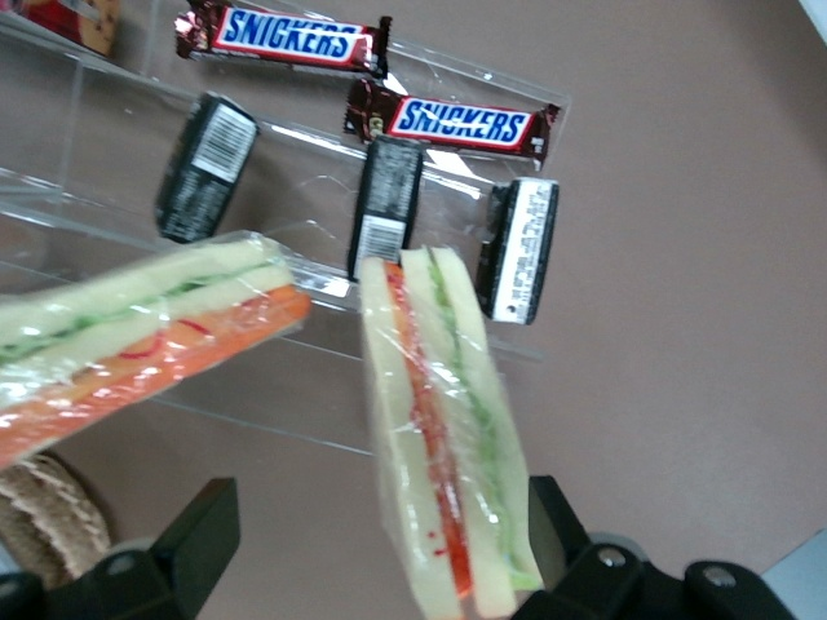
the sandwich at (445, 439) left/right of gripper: right
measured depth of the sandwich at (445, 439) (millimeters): 184
